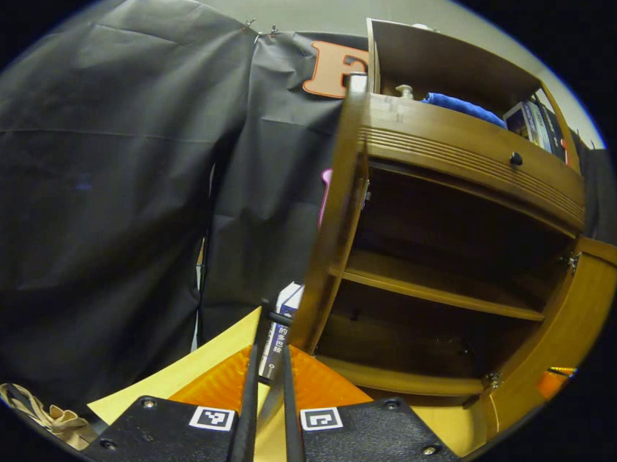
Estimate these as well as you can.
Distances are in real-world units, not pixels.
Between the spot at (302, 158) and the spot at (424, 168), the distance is 47.3 cm.
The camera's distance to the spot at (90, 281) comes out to 32.9 cm.
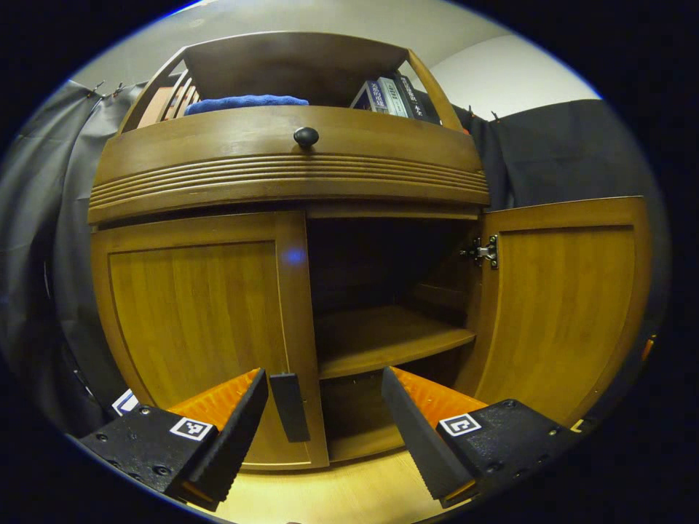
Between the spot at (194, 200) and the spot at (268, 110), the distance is 14.2 cm.
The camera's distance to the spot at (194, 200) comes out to 18.3 cm.
